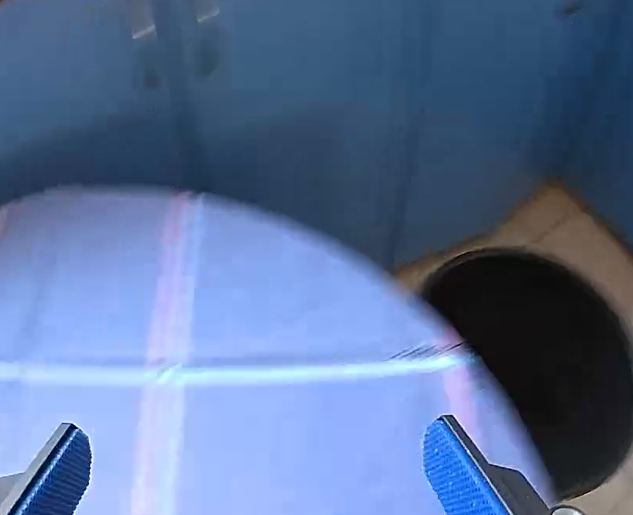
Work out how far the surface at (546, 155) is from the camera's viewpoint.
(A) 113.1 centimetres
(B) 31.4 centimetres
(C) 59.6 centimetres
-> A
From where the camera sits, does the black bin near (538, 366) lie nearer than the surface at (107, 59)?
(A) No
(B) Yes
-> A
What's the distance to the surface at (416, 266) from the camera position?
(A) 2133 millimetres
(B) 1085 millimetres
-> B
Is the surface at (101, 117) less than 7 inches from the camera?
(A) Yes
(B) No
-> B
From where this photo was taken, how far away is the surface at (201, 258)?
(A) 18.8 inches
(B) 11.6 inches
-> B
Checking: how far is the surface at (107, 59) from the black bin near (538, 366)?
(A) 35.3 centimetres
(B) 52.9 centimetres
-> B
